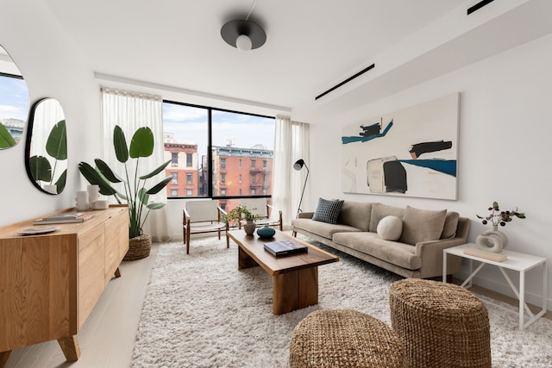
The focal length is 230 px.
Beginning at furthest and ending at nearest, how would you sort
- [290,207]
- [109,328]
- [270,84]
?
[290,207] > [270,84] > [109,328]

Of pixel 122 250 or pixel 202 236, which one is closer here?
pixel 122 250

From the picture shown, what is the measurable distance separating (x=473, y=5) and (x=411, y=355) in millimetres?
2733

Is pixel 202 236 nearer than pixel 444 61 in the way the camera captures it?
No

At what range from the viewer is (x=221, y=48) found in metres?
2.79

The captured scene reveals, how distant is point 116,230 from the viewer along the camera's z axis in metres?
2.41

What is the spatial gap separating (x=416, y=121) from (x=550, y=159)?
4.50 ft

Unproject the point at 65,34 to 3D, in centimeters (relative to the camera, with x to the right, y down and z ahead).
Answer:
(-224, -160, 251)

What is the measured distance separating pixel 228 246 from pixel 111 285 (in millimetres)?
1678

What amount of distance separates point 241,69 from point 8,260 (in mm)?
3018

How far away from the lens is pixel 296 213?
555 cm

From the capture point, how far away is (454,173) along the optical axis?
2.77 meters

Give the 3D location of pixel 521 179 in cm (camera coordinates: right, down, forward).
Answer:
(238, -4, 228)

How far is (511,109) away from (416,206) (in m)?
1.45

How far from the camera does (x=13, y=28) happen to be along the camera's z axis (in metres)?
1.71

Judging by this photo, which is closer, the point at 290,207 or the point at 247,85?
the point at 247,85

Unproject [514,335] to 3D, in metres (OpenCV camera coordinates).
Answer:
(1.75, 1.11, 1.72)

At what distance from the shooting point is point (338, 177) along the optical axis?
4.64m

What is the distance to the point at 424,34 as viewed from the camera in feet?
7.84

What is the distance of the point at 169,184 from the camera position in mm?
4496

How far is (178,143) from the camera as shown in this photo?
457 cm

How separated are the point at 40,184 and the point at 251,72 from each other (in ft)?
8.85

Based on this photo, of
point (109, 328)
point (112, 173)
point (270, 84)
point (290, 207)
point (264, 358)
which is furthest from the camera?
point (290, 207)
